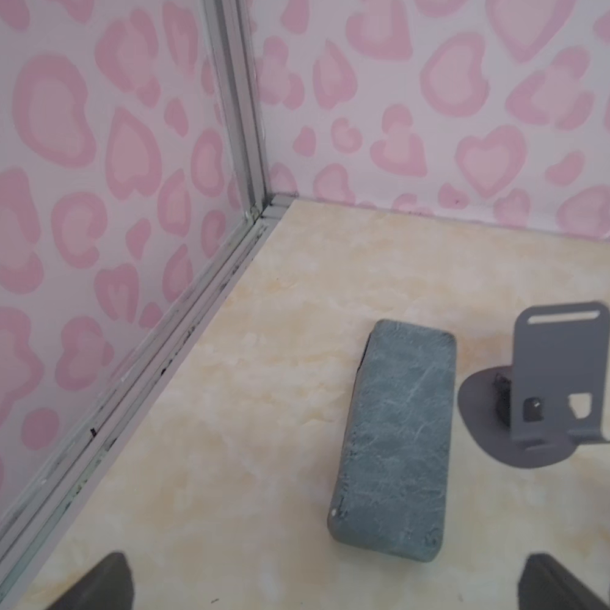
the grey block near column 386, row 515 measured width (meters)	0.07
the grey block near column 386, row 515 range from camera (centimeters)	24
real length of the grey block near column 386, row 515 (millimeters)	158
